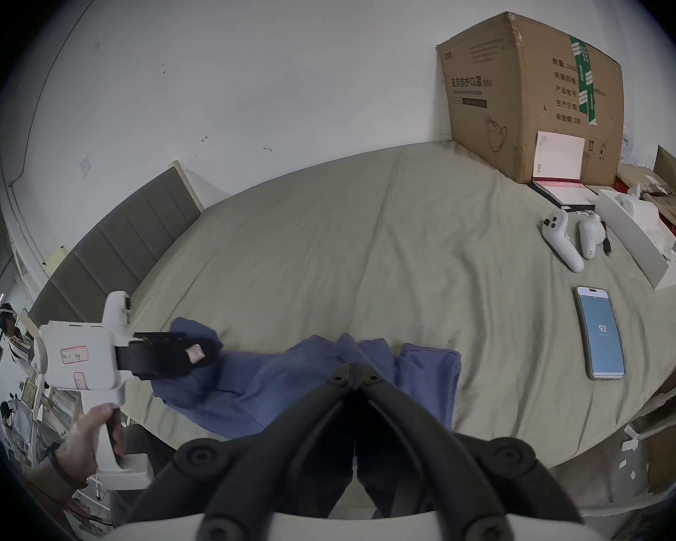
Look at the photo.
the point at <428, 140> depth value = 92.3 cm.
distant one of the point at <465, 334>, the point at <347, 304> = The point at <347, 304>.
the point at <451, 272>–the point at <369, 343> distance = 17.6 cm.
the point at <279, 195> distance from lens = 83.3 cm.
